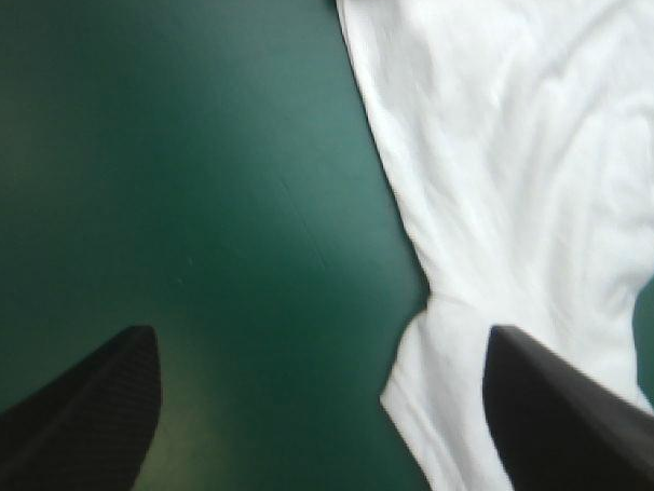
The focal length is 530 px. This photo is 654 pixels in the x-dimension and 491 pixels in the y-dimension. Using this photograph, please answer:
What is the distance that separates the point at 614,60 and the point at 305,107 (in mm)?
187

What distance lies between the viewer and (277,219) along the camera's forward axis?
1.067ft

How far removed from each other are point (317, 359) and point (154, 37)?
22.8cm

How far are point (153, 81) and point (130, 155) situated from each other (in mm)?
50

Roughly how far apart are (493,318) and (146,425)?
0.239 meters

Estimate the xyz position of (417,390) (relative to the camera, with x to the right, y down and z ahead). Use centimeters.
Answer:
(5.1, 8.2, 30.9)

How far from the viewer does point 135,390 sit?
10.6 cm

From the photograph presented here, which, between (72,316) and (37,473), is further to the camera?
(72,316)

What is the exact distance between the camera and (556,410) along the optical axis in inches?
3.53

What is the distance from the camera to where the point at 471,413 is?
1.015 feet

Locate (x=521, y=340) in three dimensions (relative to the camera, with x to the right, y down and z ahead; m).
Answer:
(0.039, 0.019, 0.108)

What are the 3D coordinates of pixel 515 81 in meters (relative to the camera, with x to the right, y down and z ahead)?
(0.113, -0.098, 0.319)

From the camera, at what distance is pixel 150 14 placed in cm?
34.0

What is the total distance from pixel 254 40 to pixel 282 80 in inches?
1.27

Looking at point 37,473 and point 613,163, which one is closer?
point 37,473

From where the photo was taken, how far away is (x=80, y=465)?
0.281ft

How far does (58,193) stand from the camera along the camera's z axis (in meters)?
0.332

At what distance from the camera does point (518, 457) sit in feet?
0.343

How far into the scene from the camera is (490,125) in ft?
1.036

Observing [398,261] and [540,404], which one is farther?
[398,261]

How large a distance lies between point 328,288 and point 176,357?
0.329ft
